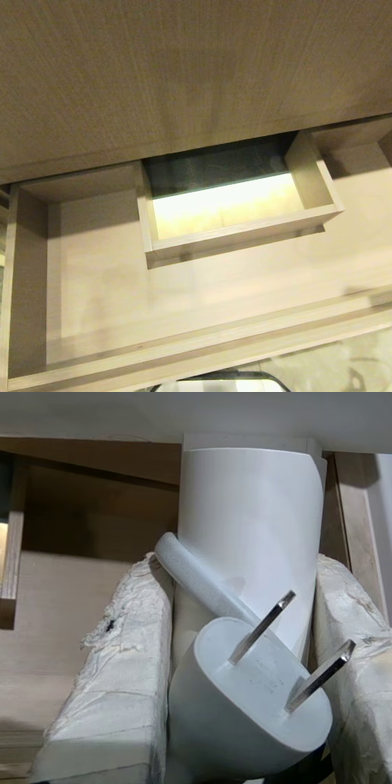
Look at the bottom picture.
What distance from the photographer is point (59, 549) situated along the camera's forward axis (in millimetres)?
764

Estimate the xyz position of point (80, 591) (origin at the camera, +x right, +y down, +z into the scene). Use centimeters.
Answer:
(-19.3, 0.6, 75.7)

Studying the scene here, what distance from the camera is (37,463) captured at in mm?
656

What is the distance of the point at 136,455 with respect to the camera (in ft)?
1.994

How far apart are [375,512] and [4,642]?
22.37 inches

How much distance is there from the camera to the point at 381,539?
0.603m

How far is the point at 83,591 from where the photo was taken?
0.759 metres

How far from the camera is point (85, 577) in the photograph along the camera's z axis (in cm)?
76.9

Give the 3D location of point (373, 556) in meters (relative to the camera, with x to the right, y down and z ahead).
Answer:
(0.234, -0.042, 0.597)

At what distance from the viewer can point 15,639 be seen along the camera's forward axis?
689mm

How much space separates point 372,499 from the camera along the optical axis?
2.044 feet

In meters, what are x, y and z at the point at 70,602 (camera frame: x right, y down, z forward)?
(-0.206, 0.023, 0.745)

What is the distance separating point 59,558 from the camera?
76.0cm
